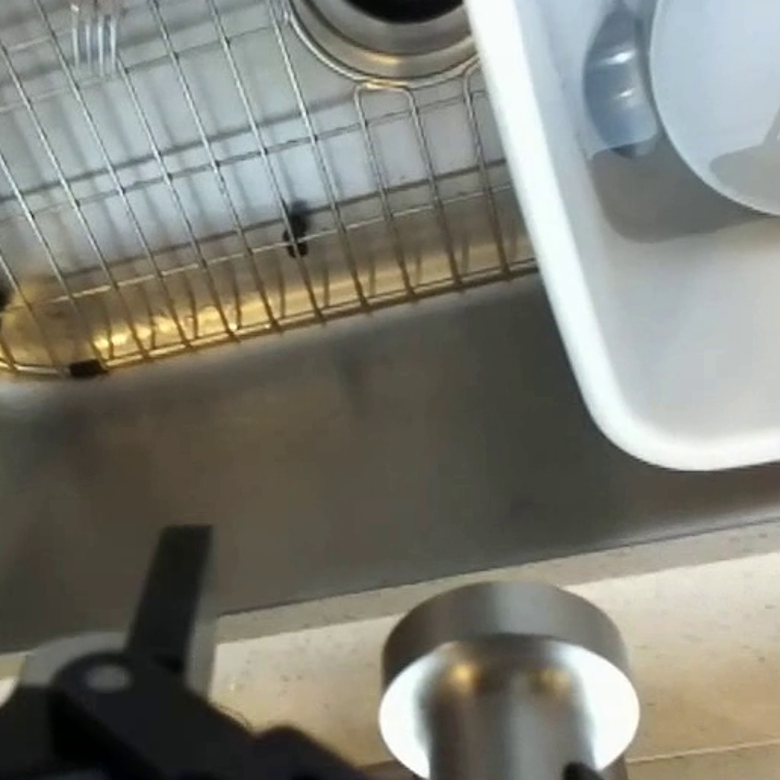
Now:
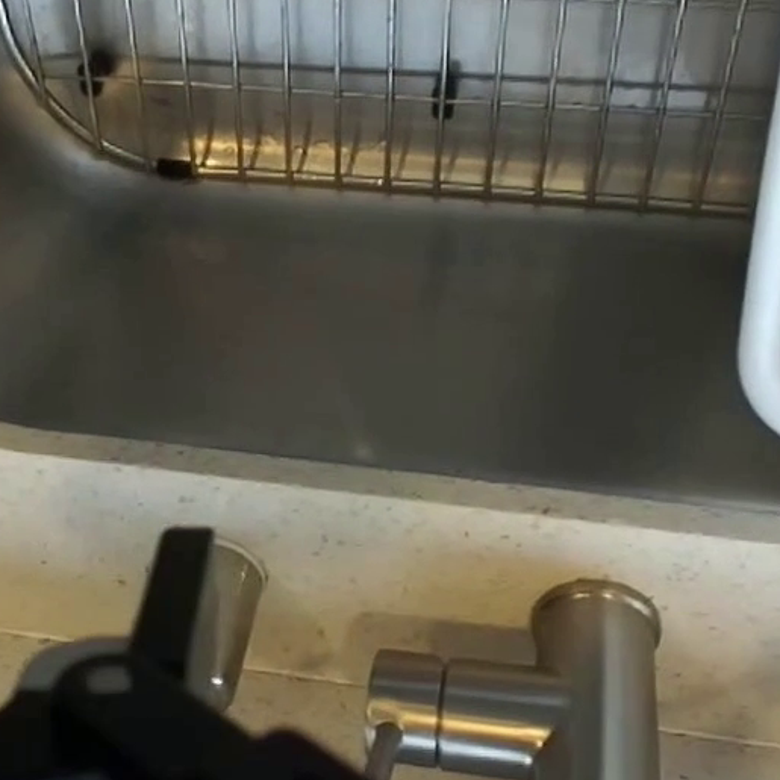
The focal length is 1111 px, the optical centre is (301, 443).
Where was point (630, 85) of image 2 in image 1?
[453, 176]
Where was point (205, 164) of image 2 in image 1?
[112, 357]
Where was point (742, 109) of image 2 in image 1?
hidden
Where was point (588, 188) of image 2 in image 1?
[453, 273]
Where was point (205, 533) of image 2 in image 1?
moved
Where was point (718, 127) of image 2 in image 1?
hidden
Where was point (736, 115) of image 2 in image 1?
hidden
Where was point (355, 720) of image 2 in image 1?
out of view
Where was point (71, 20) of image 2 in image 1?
out of view
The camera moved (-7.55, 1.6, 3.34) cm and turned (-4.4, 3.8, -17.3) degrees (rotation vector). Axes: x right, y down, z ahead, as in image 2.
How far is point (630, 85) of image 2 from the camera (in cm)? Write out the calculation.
Match in image 1: (453, 176)
Lens distortion: small
With the camera's turn undone = (453, 176) rotated by (4.4, -3.8, 17.3) degrees = (468, 135)
Parallax in x = 468 − 630 = -162 px
Pixels from centre = 468 − 301 = 167 px
Depth = (focal length × move right − pixels from centre × move ahead) ÷ parallax = (1111 × (-7.55) − 167 × 3.34) ÷ (-162) = (-8388.05 − 557.78) ÷ (-162) = -8945.83 ÷ (-162) = 55.2 cm
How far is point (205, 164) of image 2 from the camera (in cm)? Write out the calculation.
Match in image 1: (112, 357)
Lens distortion: small
With the camera's turn undone = (112, 357) rotated by (4.4, -3.8, 17.3) degrees = (82, 205)
Parallax in x = 82 − 205 = -123 px
Pixels from centre = 82 − 301 = -219 px
Depth = (focal length × move right − pixels from centre × move ahead) ÷ parallax = (1111 × (-7.55) − (-219) × 3.34) ÷ (-123) = (-8388.05 − (-731.46)) ÷ (-123) = -7656.59 ÷ (-123) = 62.2 cm
